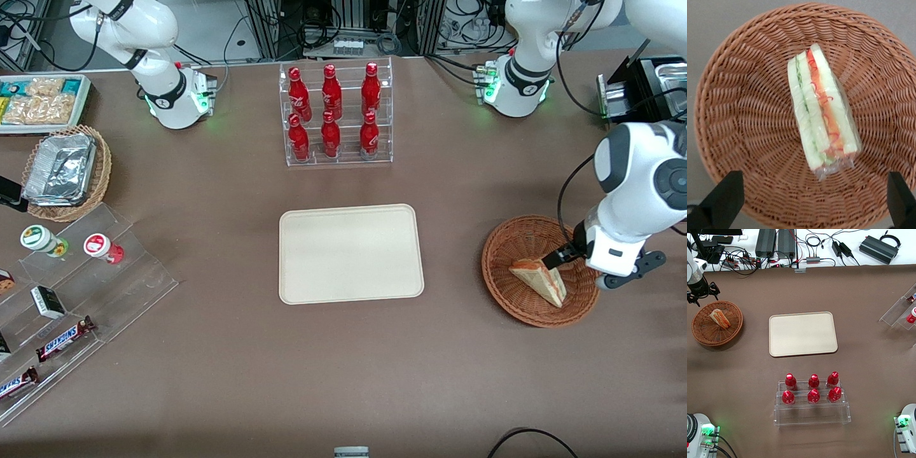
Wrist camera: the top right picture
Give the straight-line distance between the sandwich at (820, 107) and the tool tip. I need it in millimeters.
Approximately 91 millimeters.
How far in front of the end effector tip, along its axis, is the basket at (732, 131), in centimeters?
Approximately 17.4 centimeters.
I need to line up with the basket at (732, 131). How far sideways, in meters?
Left by 0.130 meters.
